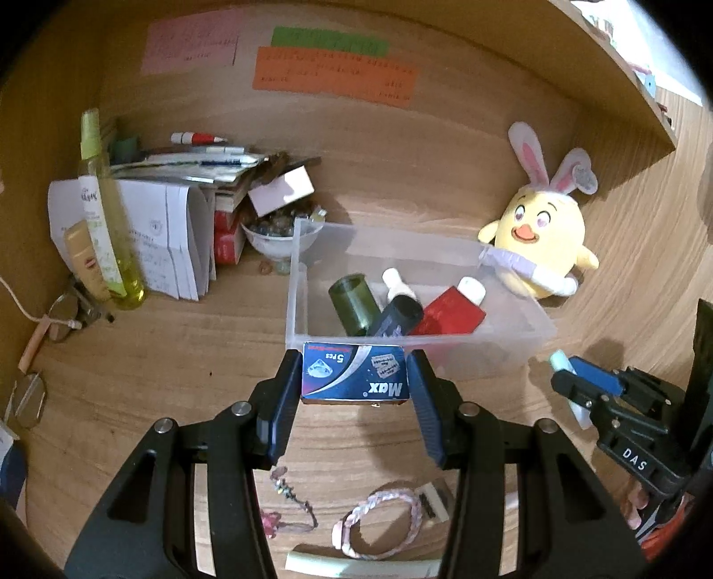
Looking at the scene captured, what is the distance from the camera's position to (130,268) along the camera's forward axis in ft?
0.73

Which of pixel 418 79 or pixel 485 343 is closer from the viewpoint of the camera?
pixel 485 343

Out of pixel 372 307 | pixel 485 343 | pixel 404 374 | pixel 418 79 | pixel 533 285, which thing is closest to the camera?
pixel 404 374

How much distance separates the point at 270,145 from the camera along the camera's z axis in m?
0.32

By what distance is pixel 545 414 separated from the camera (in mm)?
226

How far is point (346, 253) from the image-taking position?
0.31 m

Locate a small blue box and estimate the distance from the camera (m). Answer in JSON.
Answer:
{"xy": [355, 378], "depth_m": 0.108}

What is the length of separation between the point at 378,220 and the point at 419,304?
256 mm

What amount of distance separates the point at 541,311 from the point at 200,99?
0.48 metres

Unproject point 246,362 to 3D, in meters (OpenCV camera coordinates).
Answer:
(-0.099, 0.067, 0.227)

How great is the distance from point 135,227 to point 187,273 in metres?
0.08

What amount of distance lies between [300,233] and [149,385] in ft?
0.68

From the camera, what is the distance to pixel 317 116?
0.992 ft

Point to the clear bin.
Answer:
(307,271)

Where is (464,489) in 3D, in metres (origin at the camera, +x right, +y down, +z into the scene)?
(0.024, 0.044, 0.045)

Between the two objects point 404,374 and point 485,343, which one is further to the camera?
point 485,343

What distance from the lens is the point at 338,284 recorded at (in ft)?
0.82

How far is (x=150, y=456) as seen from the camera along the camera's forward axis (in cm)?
4.7

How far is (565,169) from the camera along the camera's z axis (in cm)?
31.9
